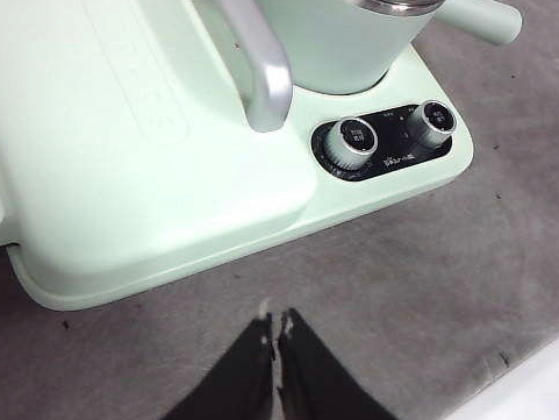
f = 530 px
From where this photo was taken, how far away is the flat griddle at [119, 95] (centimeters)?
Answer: 28.4 centimeters.
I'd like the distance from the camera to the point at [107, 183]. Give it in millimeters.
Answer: 259 millimeters.
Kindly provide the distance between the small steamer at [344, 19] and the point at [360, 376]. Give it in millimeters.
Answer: 236 millimeters.
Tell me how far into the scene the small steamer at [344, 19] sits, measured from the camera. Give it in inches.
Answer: 13.1 inches.
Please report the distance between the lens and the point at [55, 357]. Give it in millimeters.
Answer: 298 millimeters.
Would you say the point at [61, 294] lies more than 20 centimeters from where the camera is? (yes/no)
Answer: Yes.
